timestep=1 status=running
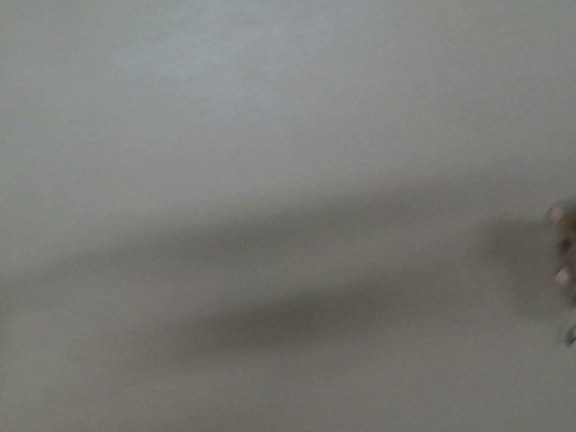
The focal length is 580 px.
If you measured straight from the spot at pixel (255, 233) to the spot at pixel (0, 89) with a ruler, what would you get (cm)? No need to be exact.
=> Estimated: 21 centimetres.
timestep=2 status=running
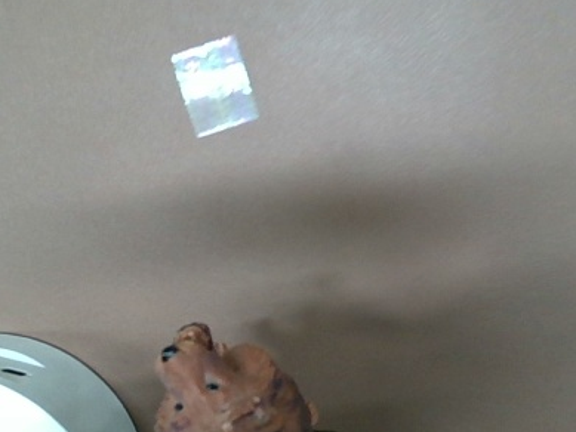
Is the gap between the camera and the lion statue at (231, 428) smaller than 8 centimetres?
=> No.
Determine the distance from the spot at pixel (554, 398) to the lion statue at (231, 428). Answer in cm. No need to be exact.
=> Somewhere around 14 centimetres.
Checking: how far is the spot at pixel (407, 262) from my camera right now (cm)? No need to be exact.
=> Estimated at 21 centimetres.
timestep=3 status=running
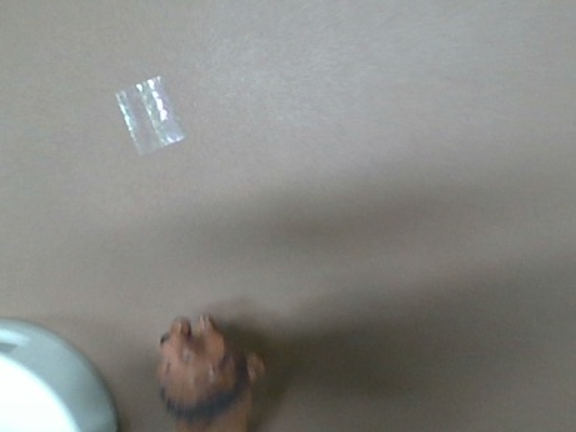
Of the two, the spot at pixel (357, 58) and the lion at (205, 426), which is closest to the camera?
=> Should be the lion at (205, 426).
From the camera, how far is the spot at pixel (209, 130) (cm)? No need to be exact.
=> Somewhere near 26 centimetres.
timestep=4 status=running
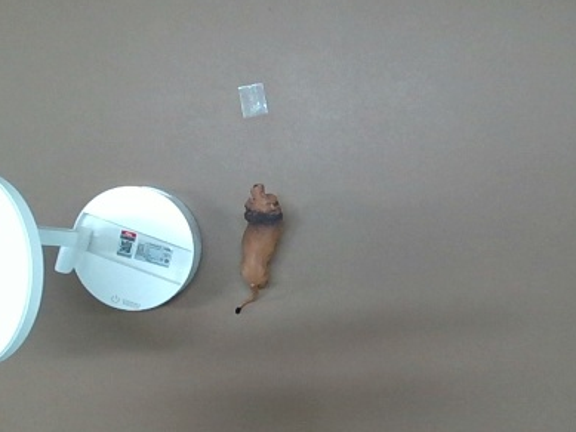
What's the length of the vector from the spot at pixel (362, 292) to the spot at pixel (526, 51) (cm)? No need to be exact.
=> 27 centimetres or so.
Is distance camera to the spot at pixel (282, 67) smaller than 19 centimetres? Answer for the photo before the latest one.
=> No.
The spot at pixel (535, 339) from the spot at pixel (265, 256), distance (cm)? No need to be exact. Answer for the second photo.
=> Close to 10 centimetres.
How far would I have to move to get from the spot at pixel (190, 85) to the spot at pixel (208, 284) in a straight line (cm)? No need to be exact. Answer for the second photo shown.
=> Around 7 centimetres.
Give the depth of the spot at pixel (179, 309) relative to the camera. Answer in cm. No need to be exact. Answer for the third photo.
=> 27 centimetres or so.
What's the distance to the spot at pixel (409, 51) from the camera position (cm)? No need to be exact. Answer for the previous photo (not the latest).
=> Looks like 25 centimetres.
